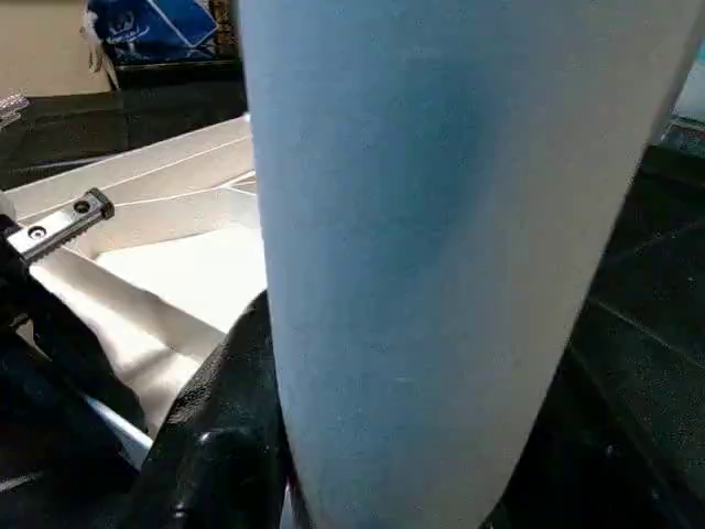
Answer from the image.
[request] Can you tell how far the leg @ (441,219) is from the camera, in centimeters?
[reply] 4.8 cm
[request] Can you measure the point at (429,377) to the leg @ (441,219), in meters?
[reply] 0.023 m
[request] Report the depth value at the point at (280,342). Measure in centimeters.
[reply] 6.7 cm
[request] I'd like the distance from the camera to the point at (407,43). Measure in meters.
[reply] 0.040 m
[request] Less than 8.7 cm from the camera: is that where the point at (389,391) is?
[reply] yes
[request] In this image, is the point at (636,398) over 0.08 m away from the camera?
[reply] yes
